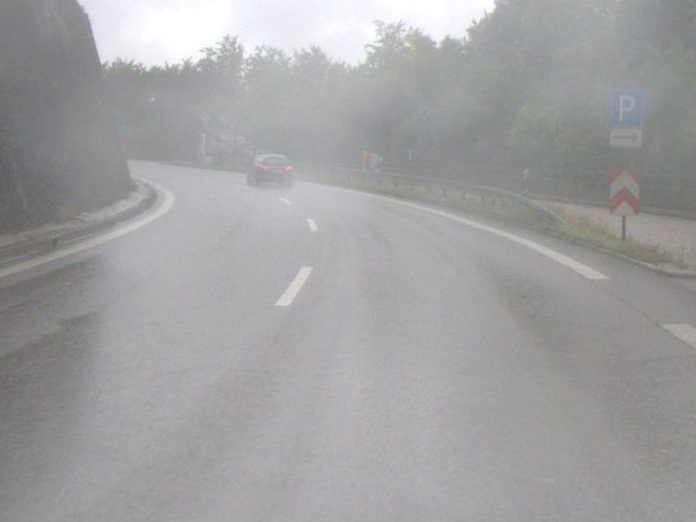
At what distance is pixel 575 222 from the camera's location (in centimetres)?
2653

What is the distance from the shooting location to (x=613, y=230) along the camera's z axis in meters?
26.4

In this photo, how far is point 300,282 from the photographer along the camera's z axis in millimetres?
19830

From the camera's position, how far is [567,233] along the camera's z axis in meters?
26.7

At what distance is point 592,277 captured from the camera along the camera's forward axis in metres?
26.5

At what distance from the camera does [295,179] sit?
7362 centimetres

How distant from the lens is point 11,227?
28073mm

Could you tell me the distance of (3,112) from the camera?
2955 cm
